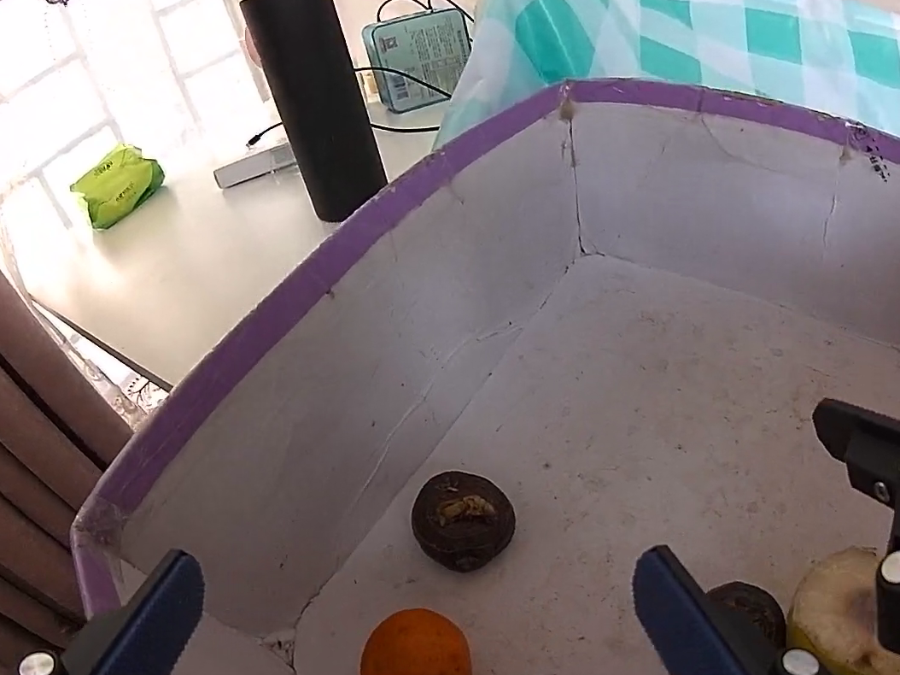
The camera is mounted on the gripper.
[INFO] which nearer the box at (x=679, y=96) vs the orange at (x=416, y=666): orange
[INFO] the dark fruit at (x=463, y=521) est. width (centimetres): 4.1
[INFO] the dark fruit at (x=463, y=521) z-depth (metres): 0.198
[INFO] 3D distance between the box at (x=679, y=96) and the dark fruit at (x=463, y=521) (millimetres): 234
